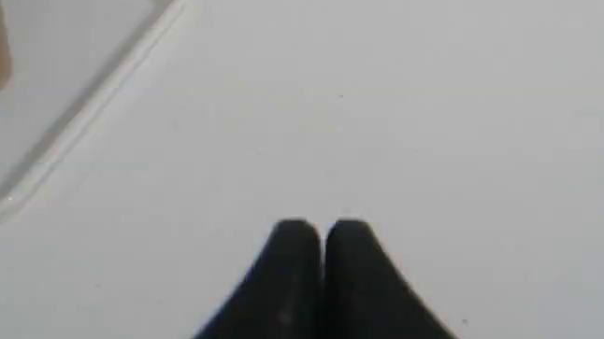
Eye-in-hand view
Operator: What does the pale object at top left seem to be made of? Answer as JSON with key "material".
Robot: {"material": "plastic"}
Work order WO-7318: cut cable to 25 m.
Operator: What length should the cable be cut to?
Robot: The cable should be cut to 25 m.
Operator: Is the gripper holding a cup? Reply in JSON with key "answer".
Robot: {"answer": "no"}
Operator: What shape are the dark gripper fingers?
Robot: They are narrow at the tips and widen toward the bottom of the photo.
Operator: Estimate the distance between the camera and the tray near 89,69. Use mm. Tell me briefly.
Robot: The tray near 89,69 sits 487 mm from the camera.
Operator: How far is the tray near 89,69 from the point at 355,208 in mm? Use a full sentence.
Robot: The distance from the tray near 89,69 to the point at 355,208 is 186 mm.
